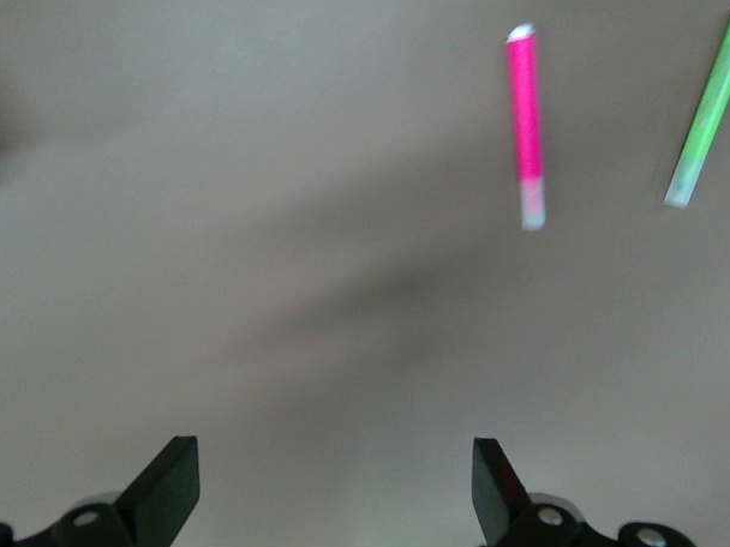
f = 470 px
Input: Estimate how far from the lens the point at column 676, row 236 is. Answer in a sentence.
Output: From the lens, the point at column 676, row 236 is about 34.4 centimetres away.
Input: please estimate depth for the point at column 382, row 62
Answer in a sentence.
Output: The camera is separated from the point at column 382, row 62 by 29.1 centimetres.
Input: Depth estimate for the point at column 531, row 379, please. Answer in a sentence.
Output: The camera's distance to the point at column 531, row 379 comes out to 37.9 centimetres.
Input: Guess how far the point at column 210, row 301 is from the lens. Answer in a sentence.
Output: The picture puts the point at column 210, row 301 at a depth of 34.2 centimetres.
